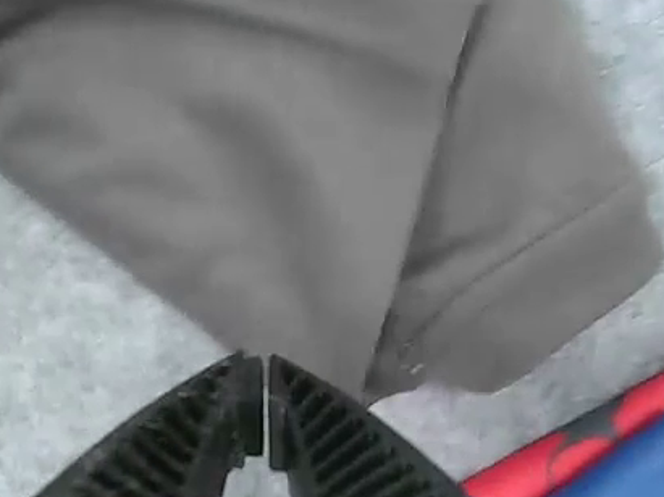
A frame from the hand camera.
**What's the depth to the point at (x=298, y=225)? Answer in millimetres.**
~173 mm

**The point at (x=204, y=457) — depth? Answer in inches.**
~4.1 in

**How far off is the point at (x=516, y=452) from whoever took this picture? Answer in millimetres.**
~215 mm

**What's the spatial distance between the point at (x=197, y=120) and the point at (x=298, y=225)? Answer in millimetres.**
~34 mm

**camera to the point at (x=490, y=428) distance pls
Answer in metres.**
~0.213 m

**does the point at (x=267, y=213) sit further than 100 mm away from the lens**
yes

